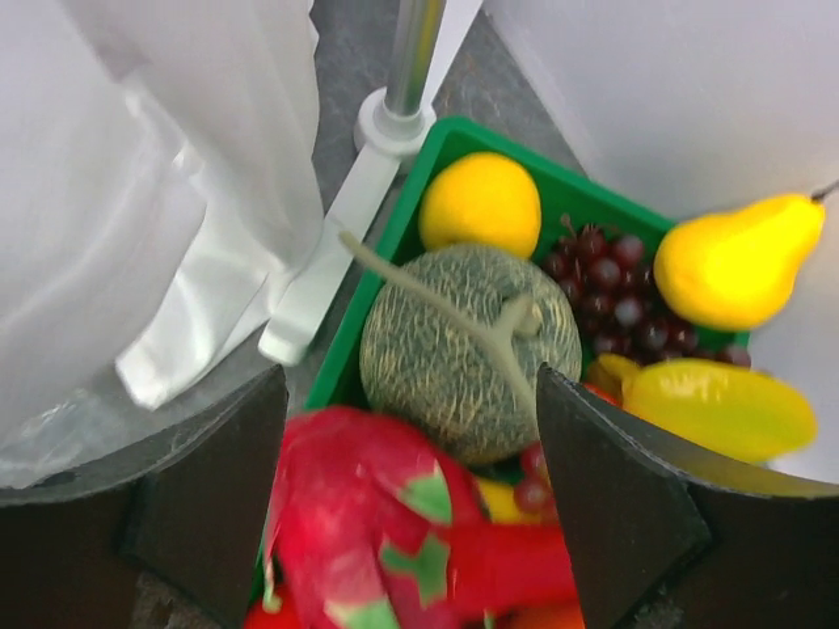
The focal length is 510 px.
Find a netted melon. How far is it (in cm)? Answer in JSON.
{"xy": [435, 374], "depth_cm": 23.6}
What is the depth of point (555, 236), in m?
0.367
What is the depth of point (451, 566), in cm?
16.7
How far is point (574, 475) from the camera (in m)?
0.115
